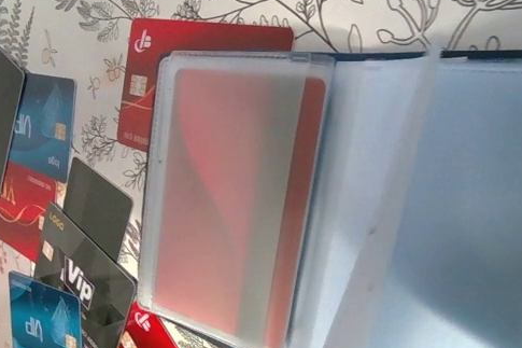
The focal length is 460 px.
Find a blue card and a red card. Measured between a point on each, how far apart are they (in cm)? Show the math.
Blue card: pixel (40, 144), depth ≈ 26.0 cm
Red card: pixel (160, 36), depth ≈ 18.7 cm
Difference across the image ≈ 8.3 cm
Depth difference = 26.0 - 18.7 = 7.3 cm
Straight-line distance = √(difference across the image² + depth difference²) = √(8.3² + 7.3²) = 11.1 cm
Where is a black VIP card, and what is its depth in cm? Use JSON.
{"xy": [97, 203], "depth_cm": 22.7}
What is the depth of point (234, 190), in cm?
15.2
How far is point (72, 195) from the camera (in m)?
0.241
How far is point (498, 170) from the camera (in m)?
0.105
